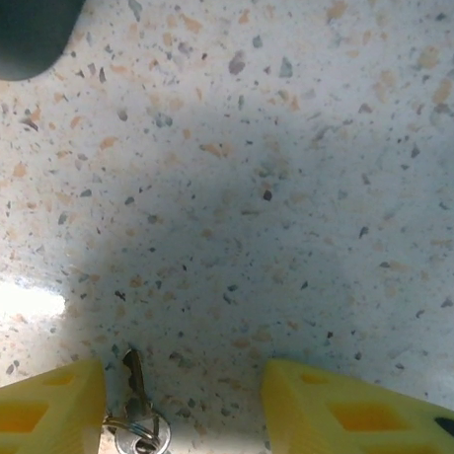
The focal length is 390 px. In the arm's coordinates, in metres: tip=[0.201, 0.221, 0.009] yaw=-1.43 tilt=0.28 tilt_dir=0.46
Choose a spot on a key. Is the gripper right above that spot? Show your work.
Key: pixel (135, 415)
Going straight down, the gripper lands at: (184, 376)
Offset right in the picture ~ -0.013 m
Offset up in the picture ~ -0.010 m
Picture right, in the arm's axes = (cos(yaw), sin(yaw)) = (cos(-1.43), sin(-1.43)) = (0.140, -0.990)
Picture up, in the arm's axes = (-sin(yaw), cos(yaw)) = (0.990, 0.140)
Move = offset right * picture right + offset up * picture up = -0.013 * (0.140, -0.990) + (-0.010) * (0.990, 0.140) = (-0.012, 0.011) m
New position = tip + move = (0.201, 0.221) + (-0.012, 0.011) = (0.189, 0.232) m
Length of the move = sqrt((-0.012)**2 + 0.011**2) = 0.016 m
Lined up (within 0.02 m)? 0.016 < 0.02, so yes
